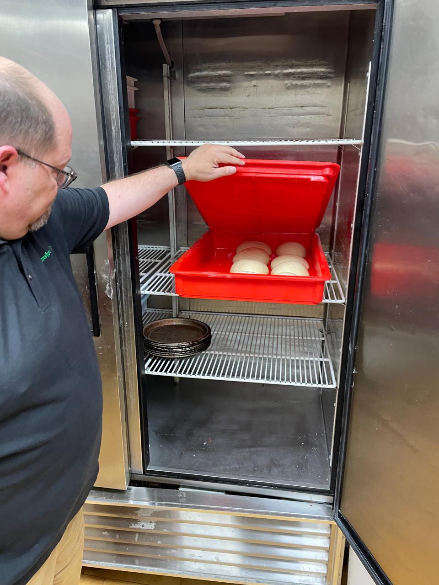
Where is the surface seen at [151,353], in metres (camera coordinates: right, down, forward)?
(-0.26, 0.24, 1.58)

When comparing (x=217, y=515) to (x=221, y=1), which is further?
(x=217, y=515)

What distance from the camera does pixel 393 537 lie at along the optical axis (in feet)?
3.44

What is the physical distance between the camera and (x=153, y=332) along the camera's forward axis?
176cm

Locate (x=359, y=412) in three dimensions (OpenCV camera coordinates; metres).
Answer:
(0.41, 0.35, 1.19)

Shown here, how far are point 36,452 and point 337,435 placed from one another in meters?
0.91

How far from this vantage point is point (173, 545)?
1.42m

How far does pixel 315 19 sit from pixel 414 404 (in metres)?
1.45

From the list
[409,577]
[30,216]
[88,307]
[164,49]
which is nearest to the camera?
[30,216]

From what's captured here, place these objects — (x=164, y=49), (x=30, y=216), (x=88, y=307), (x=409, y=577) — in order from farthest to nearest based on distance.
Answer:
(x=164, y=49), (x=88, y=307), (x=409, y=577), (x=30, y=216)

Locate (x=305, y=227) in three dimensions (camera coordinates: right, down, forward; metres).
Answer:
(0.33, -0.25, 1.60)

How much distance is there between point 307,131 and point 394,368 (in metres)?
1.10

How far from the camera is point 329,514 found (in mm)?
1334

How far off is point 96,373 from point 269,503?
0.77 meters

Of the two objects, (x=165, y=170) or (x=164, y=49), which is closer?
(x=165, y=170)

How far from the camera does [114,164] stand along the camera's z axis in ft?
3.85

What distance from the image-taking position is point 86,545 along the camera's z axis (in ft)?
4.86

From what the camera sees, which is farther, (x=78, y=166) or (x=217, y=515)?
(x=217, y=515)

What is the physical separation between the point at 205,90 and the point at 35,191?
1.16m

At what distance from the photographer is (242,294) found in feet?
4.19

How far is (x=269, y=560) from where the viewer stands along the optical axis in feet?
4.57

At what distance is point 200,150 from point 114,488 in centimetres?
117

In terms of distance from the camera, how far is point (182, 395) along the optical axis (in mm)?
1954
